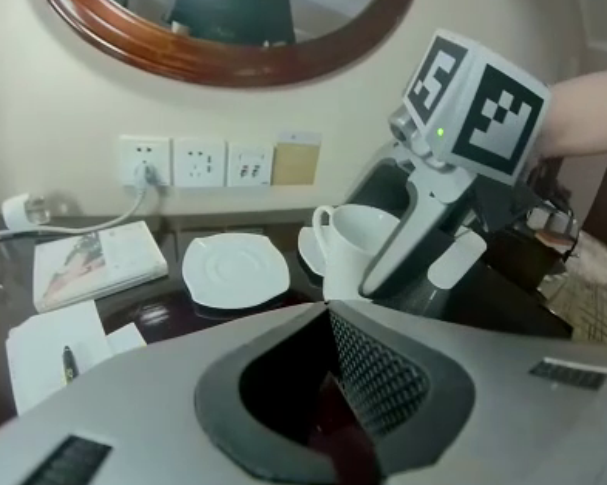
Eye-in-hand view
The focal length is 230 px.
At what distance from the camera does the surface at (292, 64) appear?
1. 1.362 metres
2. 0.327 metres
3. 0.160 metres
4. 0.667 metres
2
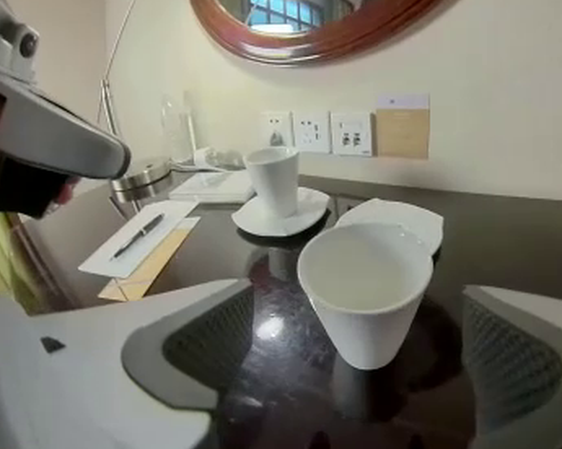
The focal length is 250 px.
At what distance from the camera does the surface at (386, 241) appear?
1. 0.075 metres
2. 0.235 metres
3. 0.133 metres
3
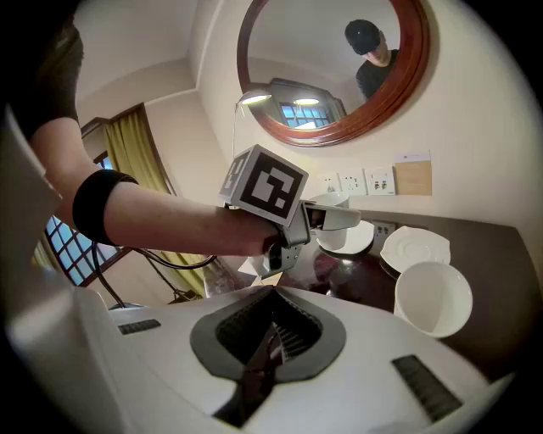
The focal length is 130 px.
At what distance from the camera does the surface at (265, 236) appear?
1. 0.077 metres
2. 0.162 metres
2
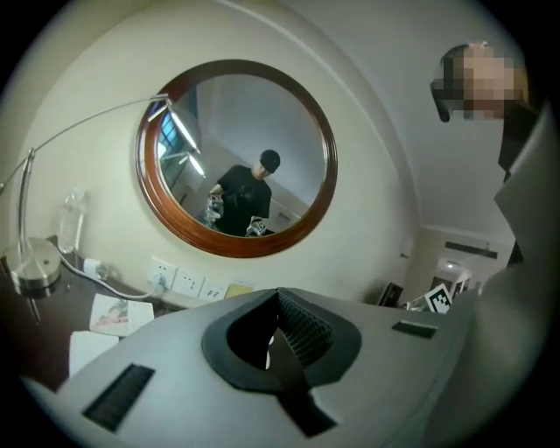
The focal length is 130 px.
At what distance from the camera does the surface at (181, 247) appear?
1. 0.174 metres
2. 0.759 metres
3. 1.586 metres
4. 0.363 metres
4
